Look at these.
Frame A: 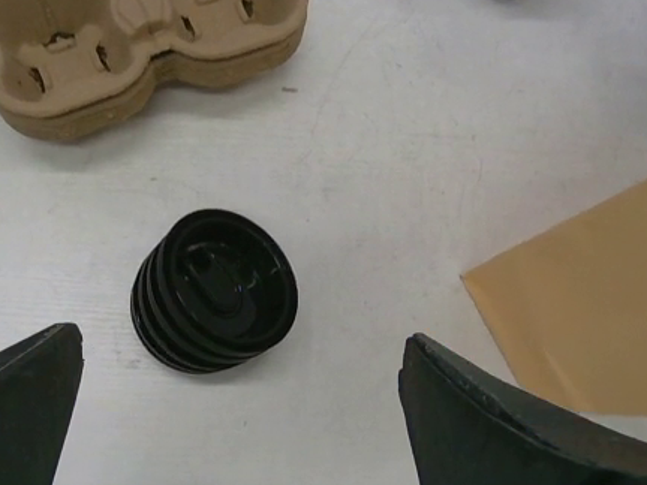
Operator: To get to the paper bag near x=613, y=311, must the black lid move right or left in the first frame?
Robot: right
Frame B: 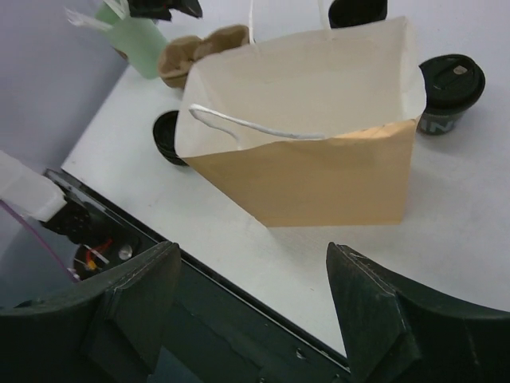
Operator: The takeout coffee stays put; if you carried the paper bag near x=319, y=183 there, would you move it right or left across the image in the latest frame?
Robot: right
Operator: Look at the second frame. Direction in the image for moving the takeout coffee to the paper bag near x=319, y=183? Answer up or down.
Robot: down
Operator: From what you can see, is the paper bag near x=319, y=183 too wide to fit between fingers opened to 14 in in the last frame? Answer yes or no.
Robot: no
